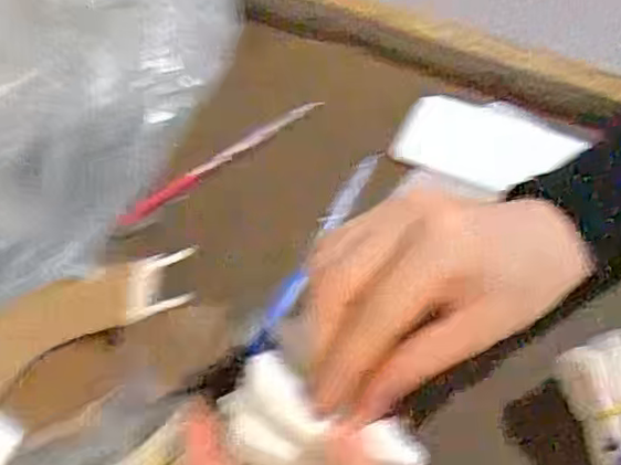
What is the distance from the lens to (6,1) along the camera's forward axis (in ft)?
1.110

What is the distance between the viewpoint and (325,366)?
27.7cm

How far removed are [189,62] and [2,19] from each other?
8.7cm

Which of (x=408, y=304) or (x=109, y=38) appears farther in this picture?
(x=109, y=38)

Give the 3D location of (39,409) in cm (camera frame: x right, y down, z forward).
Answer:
(-11.3, 7.5, 31.6)

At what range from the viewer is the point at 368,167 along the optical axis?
419 mm

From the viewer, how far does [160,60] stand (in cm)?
38.0

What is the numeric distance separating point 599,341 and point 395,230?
120 mm

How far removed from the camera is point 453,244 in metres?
0.277

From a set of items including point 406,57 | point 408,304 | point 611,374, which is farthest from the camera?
point 406,57

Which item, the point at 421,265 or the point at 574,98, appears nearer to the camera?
the point at 421,265

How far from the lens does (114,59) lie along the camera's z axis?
1.210 ft

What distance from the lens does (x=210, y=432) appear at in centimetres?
27.9

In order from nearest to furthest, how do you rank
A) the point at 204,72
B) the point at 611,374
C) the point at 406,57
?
the point at 611,374, the point at 204,72, the point at 406,57

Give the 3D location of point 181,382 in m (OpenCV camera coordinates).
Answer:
(-0.061, 0.073, 0.358)

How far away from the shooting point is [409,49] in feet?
1.510

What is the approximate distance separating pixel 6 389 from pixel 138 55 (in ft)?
0.559

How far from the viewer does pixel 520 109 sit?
1.416 feet

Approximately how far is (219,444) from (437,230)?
0.116 m

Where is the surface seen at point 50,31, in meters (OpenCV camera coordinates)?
(-0.118, -0.092, 0.353)

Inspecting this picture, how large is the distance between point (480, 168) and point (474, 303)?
156mm

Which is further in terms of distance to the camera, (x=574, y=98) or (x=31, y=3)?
(x=574, y=98)
